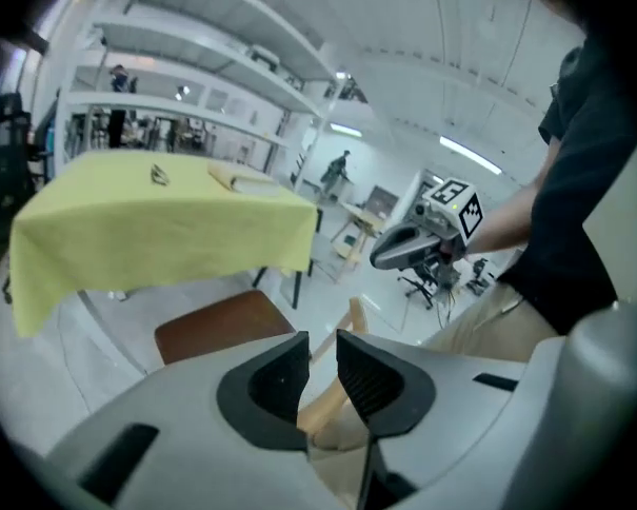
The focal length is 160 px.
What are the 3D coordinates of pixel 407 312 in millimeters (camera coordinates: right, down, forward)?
(1113, 719, 1777)

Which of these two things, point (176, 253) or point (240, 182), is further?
point (240, 182)

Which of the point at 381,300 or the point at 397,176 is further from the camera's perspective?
the point at 397,176

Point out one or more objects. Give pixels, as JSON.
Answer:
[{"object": "rail", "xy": [330, 404]}]

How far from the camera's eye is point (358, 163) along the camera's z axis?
467.0 cm

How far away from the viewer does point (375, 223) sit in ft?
4.645

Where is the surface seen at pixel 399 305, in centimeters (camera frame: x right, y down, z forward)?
(102.2, 63.5, 184.3)

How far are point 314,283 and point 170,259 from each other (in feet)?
4.462

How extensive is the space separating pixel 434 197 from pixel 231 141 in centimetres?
507.6

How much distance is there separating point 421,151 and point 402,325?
4.758 meters

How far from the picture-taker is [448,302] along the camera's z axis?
7.201 ft

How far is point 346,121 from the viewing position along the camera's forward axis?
162.44 inches

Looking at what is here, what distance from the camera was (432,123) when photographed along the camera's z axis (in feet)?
7.150

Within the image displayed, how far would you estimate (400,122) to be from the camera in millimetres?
2751

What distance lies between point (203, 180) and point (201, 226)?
0.533 feet

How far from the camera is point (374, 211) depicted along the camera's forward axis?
476.7cm

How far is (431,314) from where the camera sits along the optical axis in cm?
192.6
